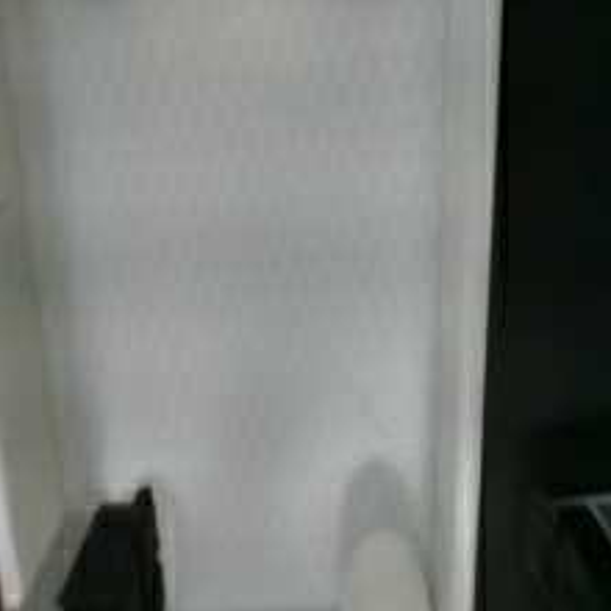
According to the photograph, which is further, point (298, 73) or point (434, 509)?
point (434, 509)

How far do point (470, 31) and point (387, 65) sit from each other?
0.026 m

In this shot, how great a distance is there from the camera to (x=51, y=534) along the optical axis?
6.52 inches

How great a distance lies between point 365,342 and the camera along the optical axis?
158 millimetres

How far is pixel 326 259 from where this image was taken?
0.153 meters

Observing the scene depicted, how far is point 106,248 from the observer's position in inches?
6.06

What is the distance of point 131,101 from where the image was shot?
5.71 inches

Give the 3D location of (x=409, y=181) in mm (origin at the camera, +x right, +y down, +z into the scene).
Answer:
(35, -23, 146)

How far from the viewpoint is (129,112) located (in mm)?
146

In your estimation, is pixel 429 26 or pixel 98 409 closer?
pixel 429 26

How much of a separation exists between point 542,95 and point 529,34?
1.2 cm

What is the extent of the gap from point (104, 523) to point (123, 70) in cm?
9.5

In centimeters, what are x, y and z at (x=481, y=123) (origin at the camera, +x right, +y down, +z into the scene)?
(5.6, -3.3, 14.0)

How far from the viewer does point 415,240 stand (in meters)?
0.150

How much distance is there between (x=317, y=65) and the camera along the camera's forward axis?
0.461 ft

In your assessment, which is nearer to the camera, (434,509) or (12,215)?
(12,215)

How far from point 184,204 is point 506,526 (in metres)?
0.139

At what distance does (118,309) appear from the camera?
0.518 feet

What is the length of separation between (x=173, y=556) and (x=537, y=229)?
0.152 metres

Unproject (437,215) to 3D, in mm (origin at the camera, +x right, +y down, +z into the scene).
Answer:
(45, -17, 148)

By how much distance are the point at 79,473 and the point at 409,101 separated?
5.68 inches
